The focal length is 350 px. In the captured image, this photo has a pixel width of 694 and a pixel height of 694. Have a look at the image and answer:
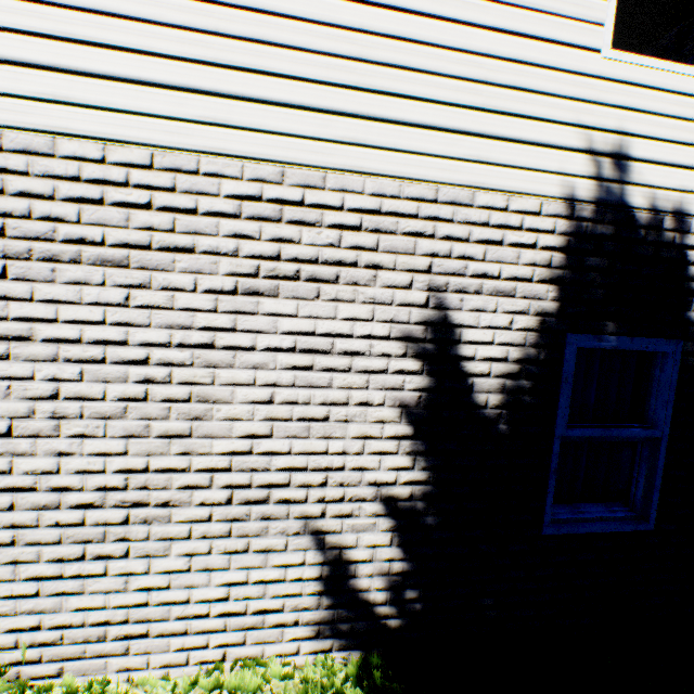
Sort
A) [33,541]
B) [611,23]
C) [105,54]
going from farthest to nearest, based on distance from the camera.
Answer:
[611,23] > [33,541] > [105,54]

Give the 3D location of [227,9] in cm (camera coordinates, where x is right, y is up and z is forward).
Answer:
(-70, 197, 203)

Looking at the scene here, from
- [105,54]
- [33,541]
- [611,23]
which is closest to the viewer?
[105,54]

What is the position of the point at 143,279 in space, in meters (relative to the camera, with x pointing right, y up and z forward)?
(-1.24, 0.41, 2.11)

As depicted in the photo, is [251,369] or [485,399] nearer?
[251,369]

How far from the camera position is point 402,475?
2.51 meters

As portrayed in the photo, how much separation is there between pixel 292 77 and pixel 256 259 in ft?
3.68

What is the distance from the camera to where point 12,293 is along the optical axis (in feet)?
6.59

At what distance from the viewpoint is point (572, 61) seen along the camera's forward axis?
2.38 m

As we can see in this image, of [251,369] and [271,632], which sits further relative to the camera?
[271,632]

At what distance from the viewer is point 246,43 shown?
206 centimetres

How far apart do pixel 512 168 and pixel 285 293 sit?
1780 mm

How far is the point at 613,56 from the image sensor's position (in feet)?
7.89

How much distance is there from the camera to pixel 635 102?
2484 millimetres

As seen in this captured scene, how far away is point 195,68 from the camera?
2.03 m

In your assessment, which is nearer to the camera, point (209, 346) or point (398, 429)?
point (209, 346)

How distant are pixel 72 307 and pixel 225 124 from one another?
143cm

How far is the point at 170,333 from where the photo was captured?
2166 mm

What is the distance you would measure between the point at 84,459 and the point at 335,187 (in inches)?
91.8

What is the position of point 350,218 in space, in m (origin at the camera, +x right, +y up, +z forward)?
(0.02, 0.84, 2.26)

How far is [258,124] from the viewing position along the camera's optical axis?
212 centimetres

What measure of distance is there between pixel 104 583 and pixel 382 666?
2006 millimetres

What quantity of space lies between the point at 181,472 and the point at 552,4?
156 inches
